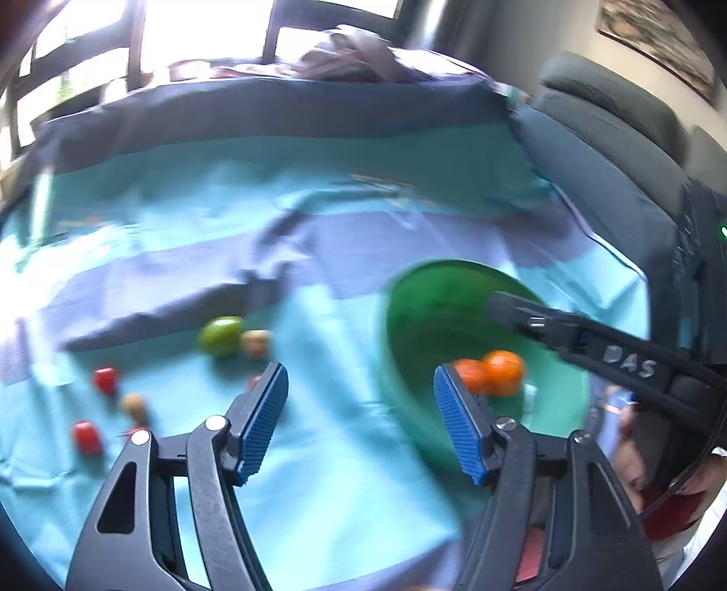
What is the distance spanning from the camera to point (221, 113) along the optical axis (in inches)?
15.63

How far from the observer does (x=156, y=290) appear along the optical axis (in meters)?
0.250

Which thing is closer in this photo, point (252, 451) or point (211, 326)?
point (252, 451)

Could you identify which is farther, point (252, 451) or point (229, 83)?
point (229, 83)

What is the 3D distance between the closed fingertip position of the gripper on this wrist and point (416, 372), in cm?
13.9

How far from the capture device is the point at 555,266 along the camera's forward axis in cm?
49.4

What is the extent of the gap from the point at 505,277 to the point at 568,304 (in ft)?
0.855

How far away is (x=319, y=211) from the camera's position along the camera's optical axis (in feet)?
1.349

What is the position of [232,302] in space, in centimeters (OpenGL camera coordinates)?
(-12.8, -0.4, -25.0)

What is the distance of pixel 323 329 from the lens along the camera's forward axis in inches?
9.42

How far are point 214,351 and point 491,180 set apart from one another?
65.4 centimetres

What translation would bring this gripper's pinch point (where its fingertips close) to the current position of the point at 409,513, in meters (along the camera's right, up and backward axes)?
(0.031, -0.113, -0.018)

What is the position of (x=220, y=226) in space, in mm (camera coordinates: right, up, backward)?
(-205, 101, -351)

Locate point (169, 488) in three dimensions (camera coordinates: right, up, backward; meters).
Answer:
(-0.061, -0.060, -0.056)

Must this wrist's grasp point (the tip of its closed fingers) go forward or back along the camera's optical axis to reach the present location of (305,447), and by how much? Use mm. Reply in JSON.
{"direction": "forward", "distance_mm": 63}

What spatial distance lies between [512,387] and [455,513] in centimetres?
13.1

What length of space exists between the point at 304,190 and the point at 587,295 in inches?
23.30

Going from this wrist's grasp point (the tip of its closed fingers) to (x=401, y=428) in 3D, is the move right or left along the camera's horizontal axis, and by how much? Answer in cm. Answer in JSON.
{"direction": "right", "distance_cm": 2.6}

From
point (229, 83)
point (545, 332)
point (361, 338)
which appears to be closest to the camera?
point (545, 332)

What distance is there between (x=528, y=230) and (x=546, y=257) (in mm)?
81

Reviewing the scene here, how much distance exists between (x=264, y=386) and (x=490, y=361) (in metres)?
0.219

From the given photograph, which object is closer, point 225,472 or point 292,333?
point 225,472

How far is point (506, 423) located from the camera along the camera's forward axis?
7.2 cm

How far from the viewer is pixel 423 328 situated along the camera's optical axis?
290 mm

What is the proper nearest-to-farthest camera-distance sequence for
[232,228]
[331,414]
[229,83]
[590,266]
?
1. [331,414]
2. [232,228]
3. [229,83]
4. [590,266]

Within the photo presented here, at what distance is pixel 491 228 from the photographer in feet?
1.750

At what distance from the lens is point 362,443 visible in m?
0.191
